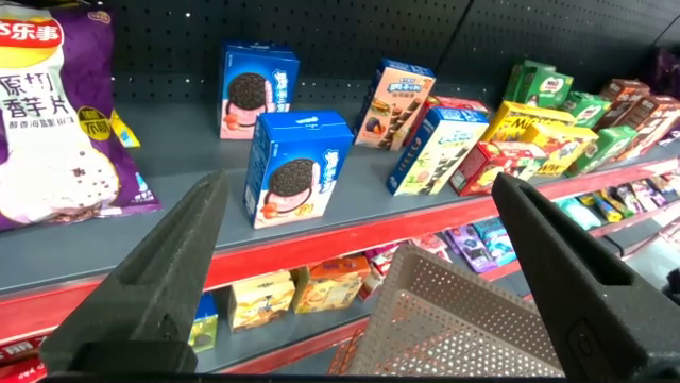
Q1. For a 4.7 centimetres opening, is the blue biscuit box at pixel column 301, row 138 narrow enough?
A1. no

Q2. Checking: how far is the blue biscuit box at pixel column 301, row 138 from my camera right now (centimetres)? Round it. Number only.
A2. 35

